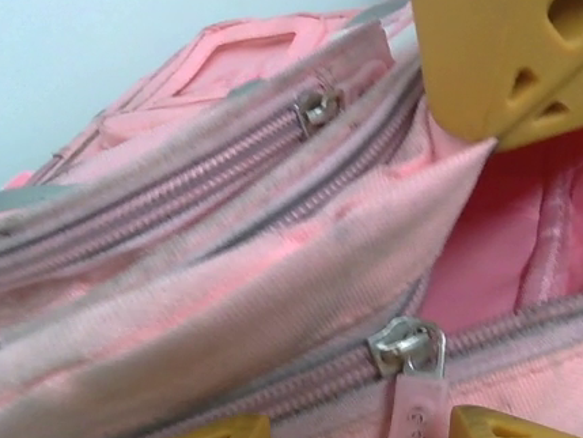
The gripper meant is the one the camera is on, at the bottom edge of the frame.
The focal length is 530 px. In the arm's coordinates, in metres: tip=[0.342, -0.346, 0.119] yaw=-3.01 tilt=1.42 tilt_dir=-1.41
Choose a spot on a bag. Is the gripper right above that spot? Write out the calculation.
Bag: pixel (322, 264)
Where the gripper would land: (356, 430)
Error right in the image ~ -0.001 m
Error up in the image ~ 0.011 m
Image right, in the arm's axes = (cos(yaw), sin(yaw)) = (cos(-3.01), sin(-3.01)) = (-0.991, -0.131)
Image up, in the arm's axes = (-sin(yaw), cos(yaw)) = (0.131, -0.991)
Move = error right * image right + error up * image up = -0.001 * (-0.991, -0.131) + 0.011 * (0.131, -0.991) = (0.002, -0.011) m
New position = tip + move = (0.342, -0.346) + (0.002, -0.011) = (0.344, -0.357) m
Distance to move = sqrt(0.002**2 + (-0.011)**2) = 0.011 m
Lined up (within 0.02 m)? 0.011 < 0.02, so yes
